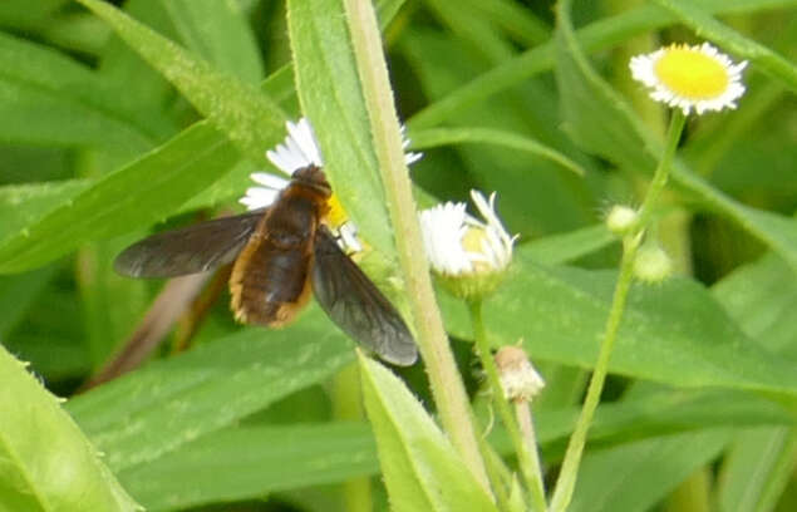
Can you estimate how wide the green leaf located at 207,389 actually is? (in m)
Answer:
~0.007 m
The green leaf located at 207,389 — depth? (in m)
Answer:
~0.212 m
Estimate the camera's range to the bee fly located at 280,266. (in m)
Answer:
~0.194 m
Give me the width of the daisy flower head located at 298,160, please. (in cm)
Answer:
~1.3 cm
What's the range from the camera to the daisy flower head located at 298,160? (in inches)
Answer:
~7.5 in
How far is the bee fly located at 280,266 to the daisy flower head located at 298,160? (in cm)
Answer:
~0.9 cm
